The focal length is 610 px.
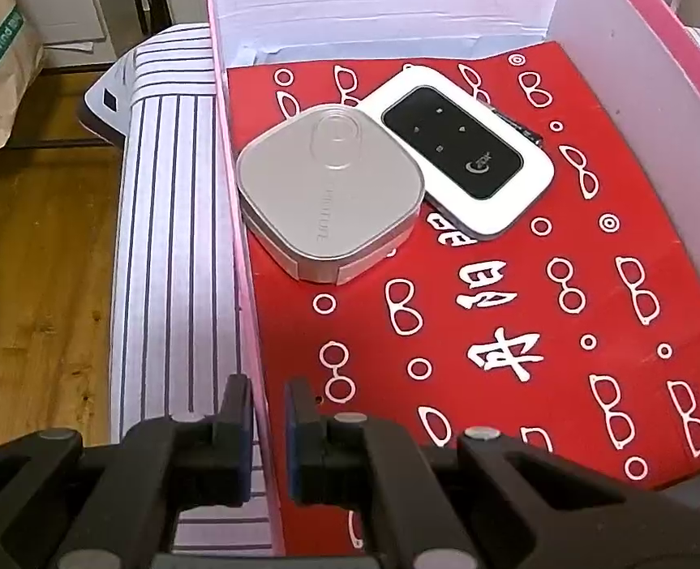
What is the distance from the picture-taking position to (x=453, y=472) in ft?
0.294

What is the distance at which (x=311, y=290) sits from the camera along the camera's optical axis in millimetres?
260

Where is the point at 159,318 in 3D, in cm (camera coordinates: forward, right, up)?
(26.0, -8.4, -1.5)

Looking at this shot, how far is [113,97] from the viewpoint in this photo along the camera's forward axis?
399mm

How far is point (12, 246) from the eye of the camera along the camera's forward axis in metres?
1.016

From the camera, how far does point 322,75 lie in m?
0.305

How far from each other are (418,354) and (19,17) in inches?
40.11

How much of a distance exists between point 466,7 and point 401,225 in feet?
0.483

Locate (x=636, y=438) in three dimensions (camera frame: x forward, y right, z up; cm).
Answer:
(22.1, 11.7, -6.2)

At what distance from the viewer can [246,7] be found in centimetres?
28.4

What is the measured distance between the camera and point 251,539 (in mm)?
202

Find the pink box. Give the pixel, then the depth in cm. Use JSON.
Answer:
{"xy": [689, 53], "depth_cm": 22.4}

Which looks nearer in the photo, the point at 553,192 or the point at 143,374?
the point at 143,374

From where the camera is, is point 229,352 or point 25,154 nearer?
point 229,352

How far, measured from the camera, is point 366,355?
24.6 centimetres

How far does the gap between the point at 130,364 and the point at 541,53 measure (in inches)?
10.99

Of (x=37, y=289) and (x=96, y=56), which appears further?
(x=96, y=56)

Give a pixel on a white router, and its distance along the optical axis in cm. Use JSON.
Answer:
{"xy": [459, 147], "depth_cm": 28.5}

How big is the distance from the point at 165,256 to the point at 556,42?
25.5 centimetres
